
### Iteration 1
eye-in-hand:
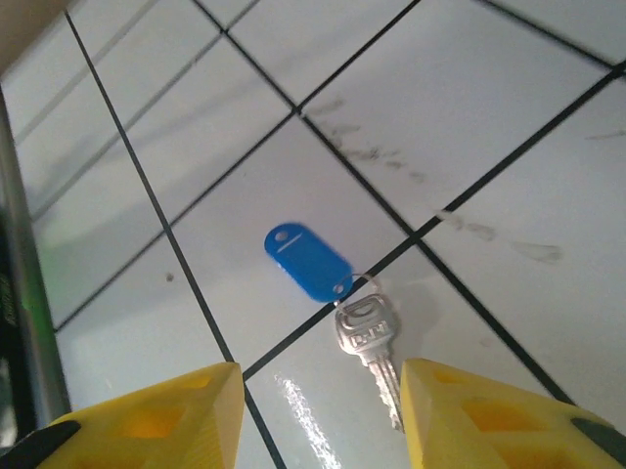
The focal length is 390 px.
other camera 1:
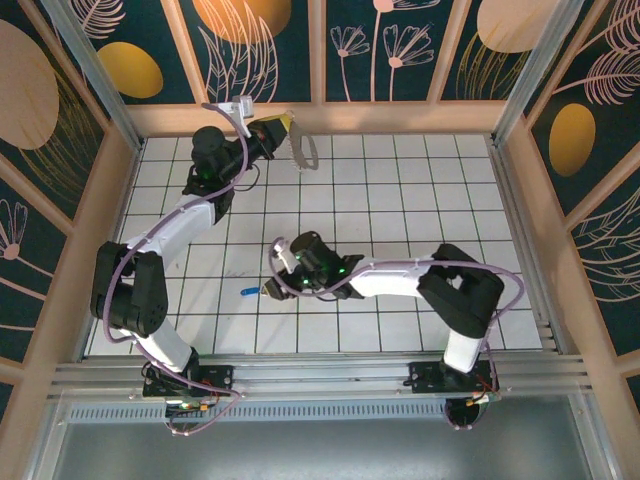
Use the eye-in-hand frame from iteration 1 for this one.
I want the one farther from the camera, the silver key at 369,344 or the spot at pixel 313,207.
The spot at pixel 313,207, by depth.

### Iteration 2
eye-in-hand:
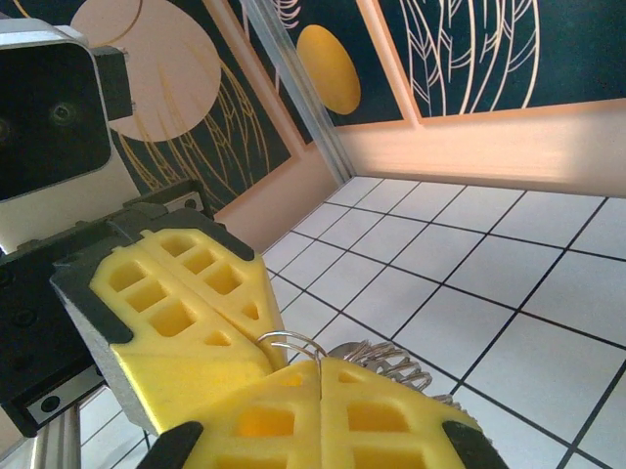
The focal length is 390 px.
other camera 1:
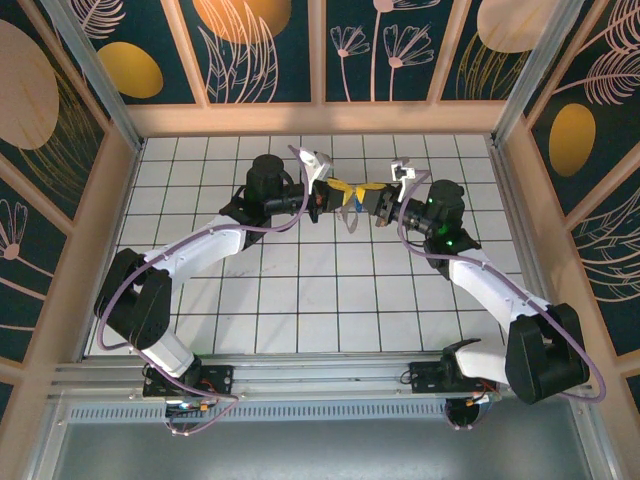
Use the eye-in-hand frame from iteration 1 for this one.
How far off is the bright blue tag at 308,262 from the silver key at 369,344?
Approximately 4.4 centimeters.
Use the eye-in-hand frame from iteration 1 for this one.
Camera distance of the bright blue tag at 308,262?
17.2 centimeters.

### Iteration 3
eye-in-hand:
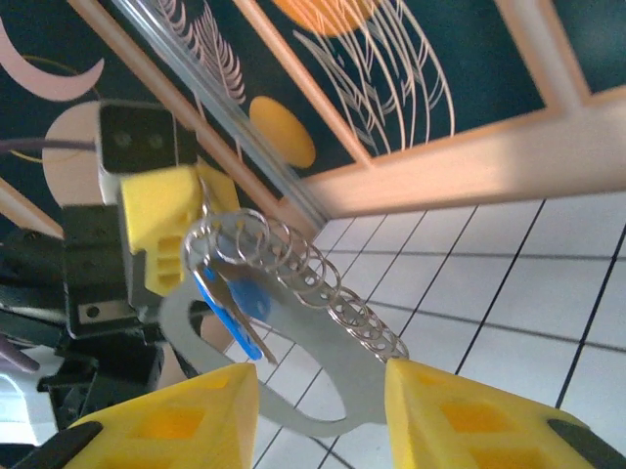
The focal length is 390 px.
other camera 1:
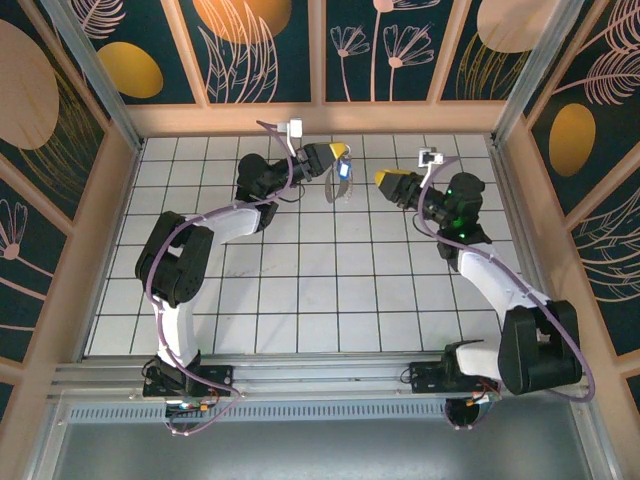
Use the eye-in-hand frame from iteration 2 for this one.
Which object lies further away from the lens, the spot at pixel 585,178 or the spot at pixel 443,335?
It's the spot at pixel 585,178.
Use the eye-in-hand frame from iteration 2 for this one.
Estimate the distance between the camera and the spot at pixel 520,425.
Looks like 31.4 centimeters.
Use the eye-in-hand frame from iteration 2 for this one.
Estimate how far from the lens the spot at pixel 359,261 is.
It's roughly 60.7 centimeters from the lens.
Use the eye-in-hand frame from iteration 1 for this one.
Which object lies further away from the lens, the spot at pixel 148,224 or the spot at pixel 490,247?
the spot at pixel 148,224
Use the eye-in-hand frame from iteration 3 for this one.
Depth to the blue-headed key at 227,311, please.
Close to 14.8 centimeters.
